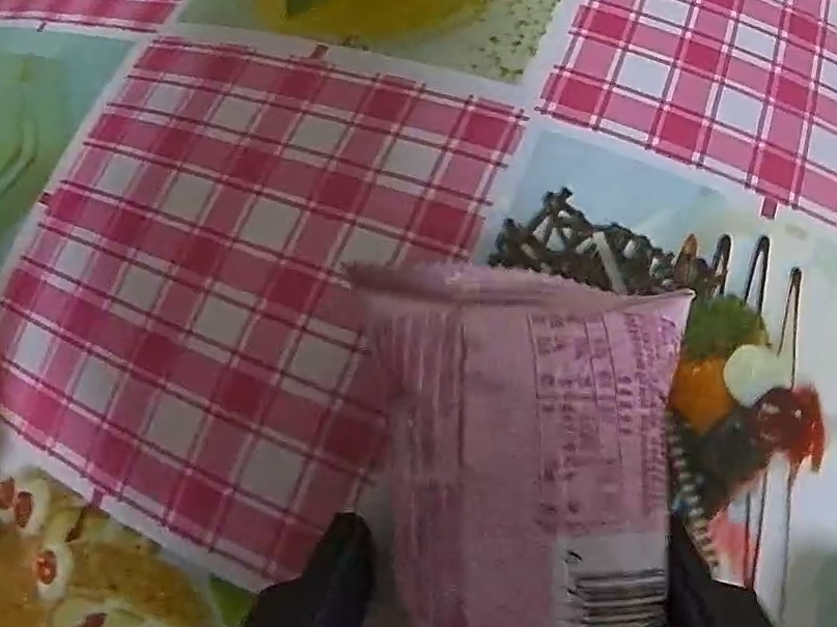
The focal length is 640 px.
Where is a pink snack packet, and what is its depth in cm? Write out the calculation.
Pixel: (528, 474)
Edge pixels: (393, 542), (666, 533)
Apparent size = √((666 - 393)² + (542 - 533)²) = 273 px
Real size ≈ 4.3 cm
Distance from the camera = focal length · real size / apparent size = 640 · 4.3 / 273 = 10.1 cm
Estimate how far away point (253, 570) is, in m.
0.122
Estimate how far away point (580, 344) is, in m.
0.099
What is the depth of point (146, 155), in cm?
14.8
